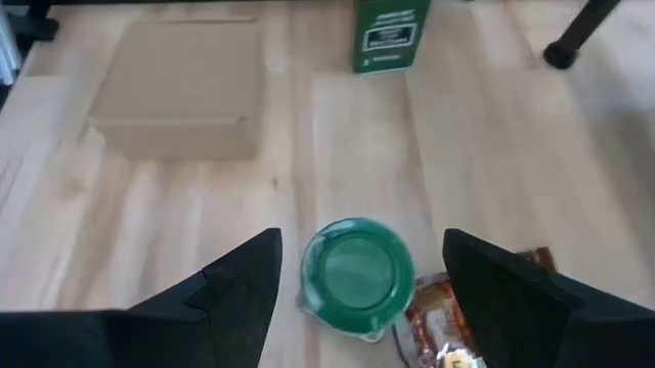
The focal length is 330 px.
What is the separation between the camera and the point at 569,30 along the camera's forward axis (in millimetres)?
302

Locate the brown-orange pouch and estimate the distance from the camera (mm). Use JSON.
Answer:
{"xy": [440, 317], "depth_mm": 205}

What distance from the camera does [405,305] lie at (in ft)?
0.401

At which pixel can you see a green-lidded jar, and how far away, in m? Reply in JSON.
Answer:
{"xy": [357, 275], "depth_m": 0.124}

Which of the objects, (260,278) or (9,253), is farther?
(9,253)

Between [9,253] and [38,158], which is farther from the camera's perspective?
[38,158]

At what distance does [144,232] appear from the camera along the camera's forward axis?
0.242m

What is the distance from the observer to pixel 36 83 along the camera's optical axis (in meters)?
0.304

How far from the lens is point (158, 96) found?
233 mm

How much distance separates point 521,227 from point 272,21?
303mm

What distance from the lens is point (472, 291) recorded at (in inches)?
3.44

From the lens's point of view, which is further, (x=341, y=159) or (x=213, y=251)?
(x=341, y=159)

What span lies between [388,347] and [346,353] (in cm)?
2.8

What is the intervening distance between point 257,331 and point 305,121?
0.224 m

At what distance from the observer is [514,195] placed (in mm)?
259

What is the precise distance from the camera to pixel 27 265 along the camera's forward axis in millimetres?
230

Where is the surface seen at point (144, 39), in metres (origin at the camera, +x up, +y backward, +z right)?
(0.116, -0.258, -0.148)

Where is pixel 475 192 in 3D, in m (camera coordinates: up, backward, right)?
(-0.006, -0.260, 0.114)

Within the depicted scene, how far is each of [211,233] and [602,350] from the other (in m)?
0.233

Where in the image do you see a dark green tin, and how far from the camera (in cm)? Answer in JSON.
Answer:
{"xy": [389, 37], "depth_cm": 27.6}
